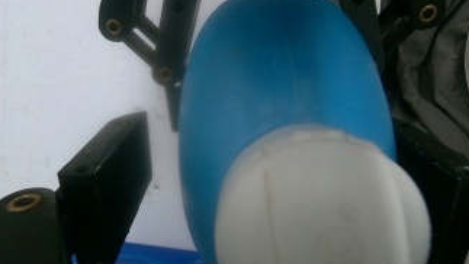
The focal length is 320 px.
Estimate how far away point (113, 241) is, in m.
0.093
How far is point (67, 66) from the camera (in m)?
0.416
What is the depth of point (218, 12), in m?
0.087
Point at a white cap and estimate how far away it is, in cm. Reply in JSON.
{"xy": [323, 229], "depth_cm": 4.4}
